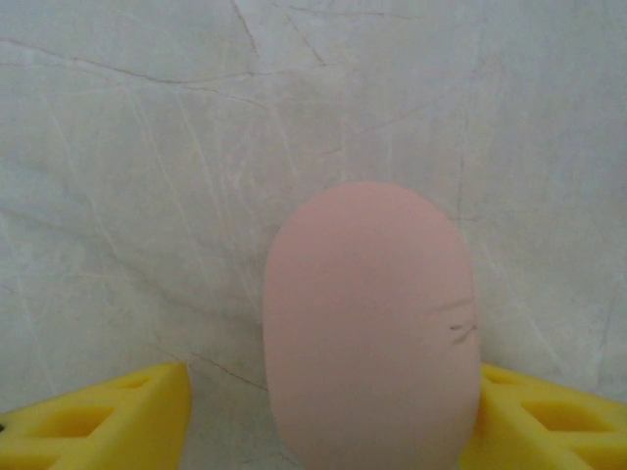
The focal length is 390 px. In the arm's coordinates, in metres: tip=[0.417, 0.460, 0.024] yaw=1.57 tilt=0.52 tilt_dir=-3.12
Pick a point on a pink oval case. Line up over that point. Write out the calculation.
Pink oval case: at (371, 324)
Going straight down, the gripper lands at: (315, 381)
Error right in the picture ~ 0.011 m
Error up in the picture ~ 0.018 m
Picture right, in the arm's axes = (cos(yaw), sin(yaw)) = (cos(1.57), sin(1.57)) = (0.001, 1.000)
Picture up, in the arm's axes = (-sin(yaw), cos(yaw)) = (-1.000, 0.001)
Move = error right * picture right + error up * picture up = 0.011 * (0.001, 1.000) + 0.018 * (-1.000, 0.001) = (-0.018, 0.011) m
New position = tip + move = (0.417, 0.460) + (-0.018, 0.011) = (0.399, 0.471) m
Distance to move = sqrt((-0.018)**2 + 0.011**2) = 0.021 m
Lined up before the move (within 0.02 m)? 0.021 >= 0.02, so no
